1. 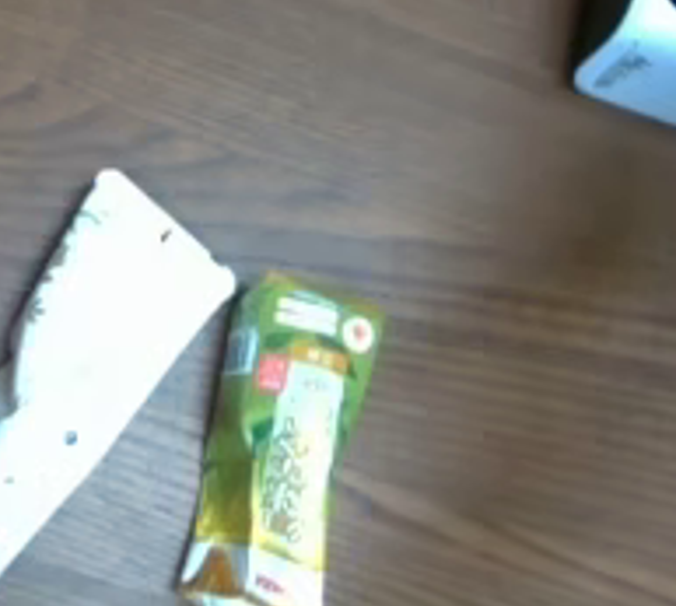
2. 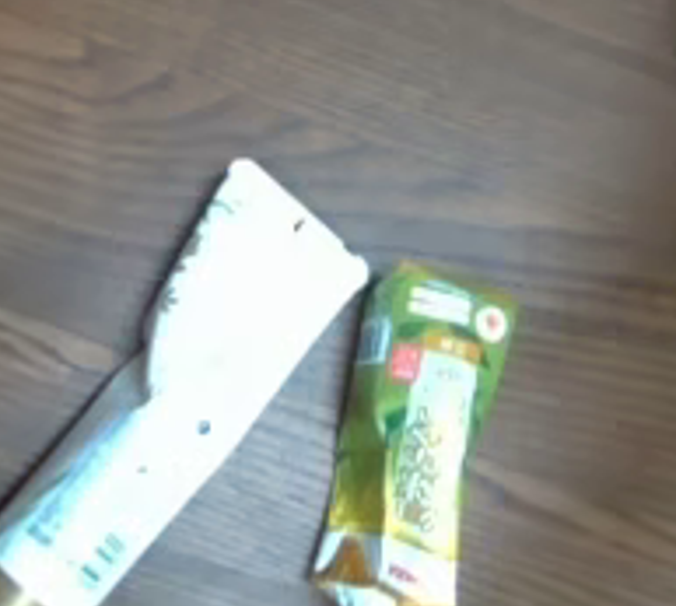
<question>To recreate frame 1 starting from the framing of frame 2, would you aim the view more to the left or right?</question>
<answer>right</answer>
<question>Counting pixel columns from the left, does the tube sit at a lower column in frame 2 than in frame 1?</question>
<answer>no</answer>
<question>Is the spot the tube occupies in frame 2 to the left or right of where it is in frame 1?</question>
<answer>right</answer>
